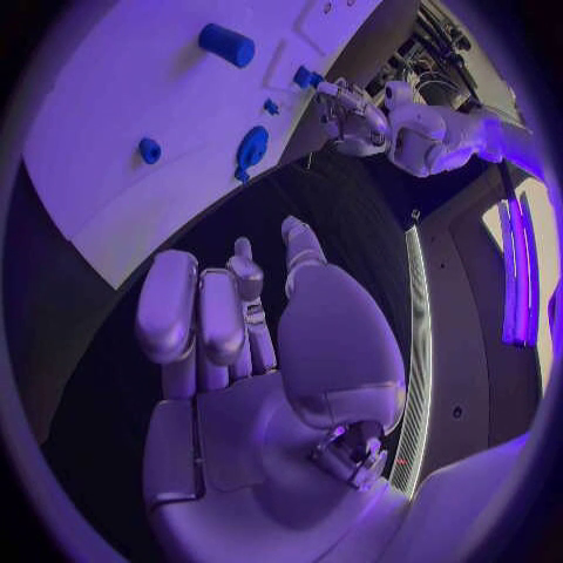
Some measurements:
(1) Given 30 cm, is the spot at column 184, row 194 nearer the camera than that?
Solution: Yes.
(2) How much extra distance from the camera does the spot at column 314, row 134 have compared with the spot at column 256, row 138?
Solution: 22.7 cm.
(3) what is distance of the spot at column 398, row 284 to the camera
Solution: 130.0 cm.
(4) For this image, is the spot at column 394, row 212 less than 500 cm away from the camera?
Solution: Yes.
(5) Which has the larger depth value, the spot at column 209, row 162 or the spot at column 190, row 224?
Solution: The spot at column 190, row 224.
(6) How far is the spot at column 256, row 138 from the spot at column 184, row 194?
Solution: 11.8 cm.
